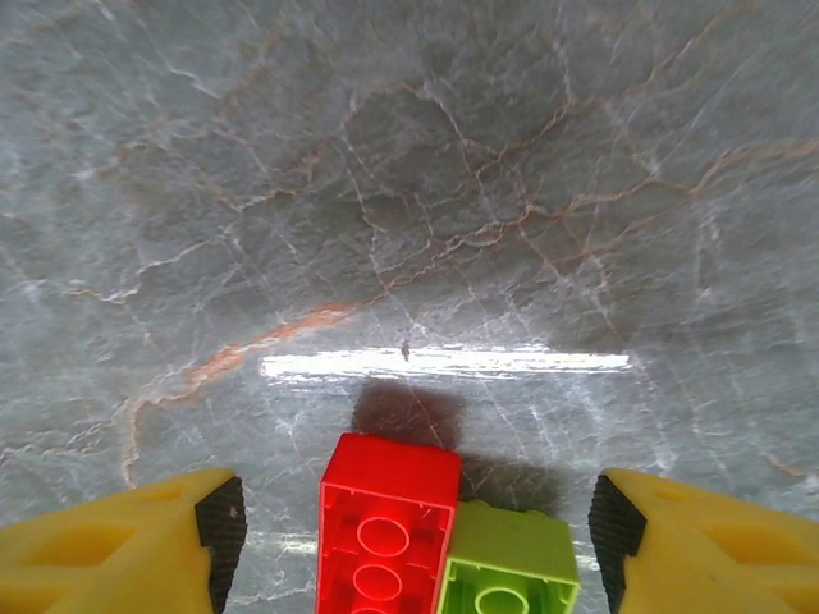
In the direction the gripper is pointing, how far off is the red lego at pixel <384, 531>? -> 1.7 cm more.
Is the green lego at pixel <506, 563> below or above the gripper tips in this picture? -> The green lego at pixel <506, 563> appears below the gripper tips in the picture.
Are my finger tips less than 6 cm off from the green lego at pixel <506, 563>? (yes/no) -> yes
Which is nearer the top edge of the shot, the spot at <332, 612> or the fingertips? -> The fingertips are nearer the top of the shot than the spot at <332, 612>.
